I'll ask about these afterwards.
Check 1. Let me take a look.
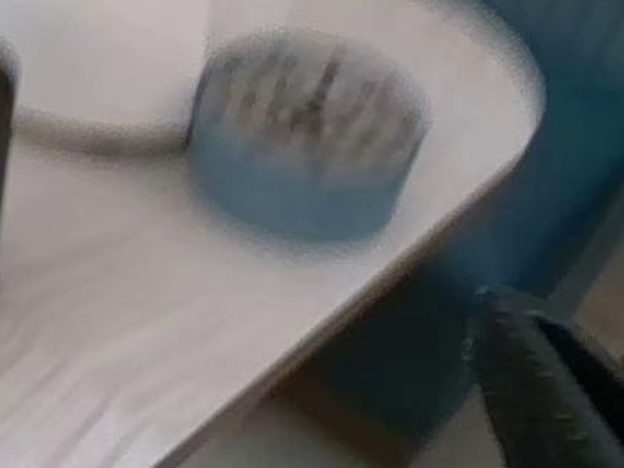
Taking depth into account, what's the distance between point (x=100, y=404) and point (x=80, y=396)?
1.0cm
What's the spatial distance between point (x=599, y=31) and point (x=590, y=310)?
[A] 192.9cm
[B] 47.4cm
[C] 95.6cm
B
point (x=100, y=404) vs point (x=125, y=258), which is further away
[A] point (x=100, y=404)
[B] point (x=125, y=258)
B
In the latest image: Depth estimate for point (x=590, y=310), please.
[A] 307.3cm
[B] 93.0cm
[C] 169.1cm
C
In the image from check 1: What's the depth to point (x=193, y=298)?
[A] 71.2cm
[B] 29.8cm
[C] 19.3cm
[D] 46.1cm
D
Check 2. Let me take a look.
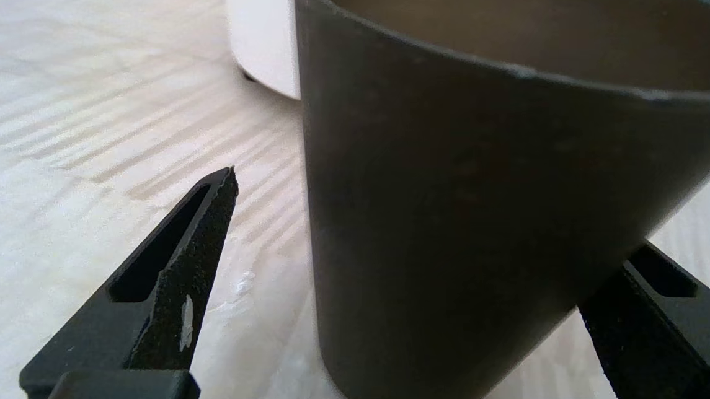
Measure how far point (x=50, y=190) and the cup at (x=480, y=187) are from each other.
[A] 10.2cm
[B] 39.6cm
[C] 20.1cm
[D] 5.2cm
C
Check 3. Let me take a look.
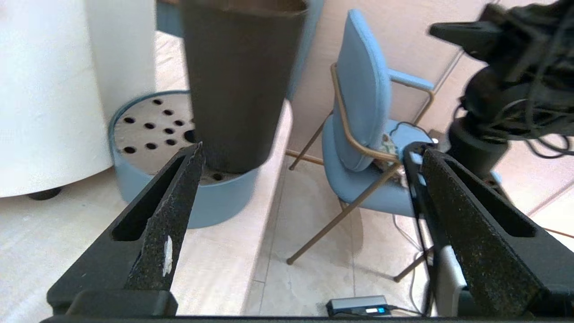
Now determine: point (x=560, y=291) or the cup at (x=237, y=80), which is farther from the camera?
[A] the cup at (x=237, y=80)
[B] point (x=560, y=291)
A
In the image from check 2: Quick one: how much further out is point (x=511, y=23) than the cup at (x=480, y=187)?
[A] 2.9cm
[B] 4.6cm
B
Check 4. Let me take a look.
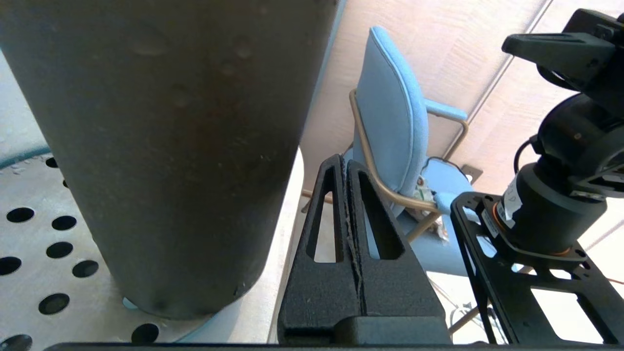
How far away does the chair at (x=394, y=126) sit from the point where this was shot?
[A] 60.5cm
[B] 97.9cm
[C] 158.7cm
A
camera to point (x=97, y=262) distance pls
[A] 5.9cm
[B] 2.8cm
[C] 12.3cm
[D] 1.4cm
C
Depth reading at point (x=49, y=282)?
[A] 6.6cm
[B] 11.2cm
B
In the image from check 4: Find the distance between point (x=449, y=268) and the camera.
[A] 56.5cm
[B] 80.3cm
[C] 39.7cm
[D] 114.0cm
B
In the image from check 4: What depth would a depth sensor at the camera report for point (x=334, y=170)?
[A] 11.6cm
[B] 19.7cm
A
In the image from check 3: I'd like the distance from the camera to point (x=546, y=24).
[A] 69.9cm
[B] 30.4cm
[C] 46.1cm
B
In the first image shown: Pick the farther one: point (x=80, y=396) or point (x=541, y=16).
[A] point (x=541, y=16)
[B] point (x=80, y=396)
A
